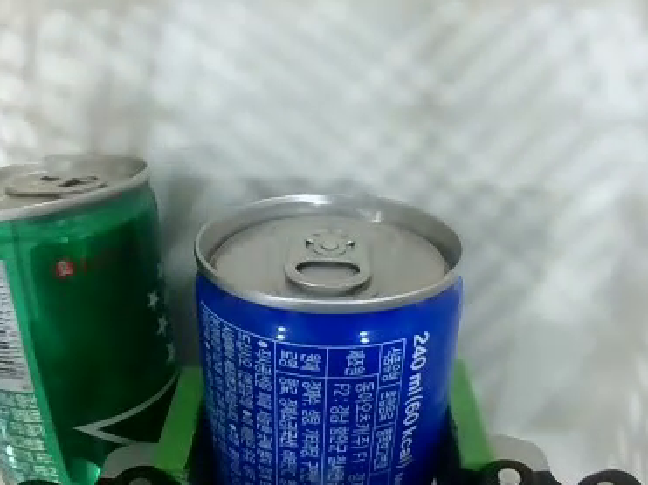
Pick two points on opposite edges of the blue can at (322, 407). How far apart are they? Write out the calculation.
Actual span ≈ 4.8 cm
Endpoints: (205, 407), (448, 407)
Apparent span = 448 - 205 = 243 px
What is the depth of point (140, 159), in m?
0.147
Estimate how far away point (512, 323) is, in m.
0.161
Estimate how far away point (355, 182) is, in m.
0.153
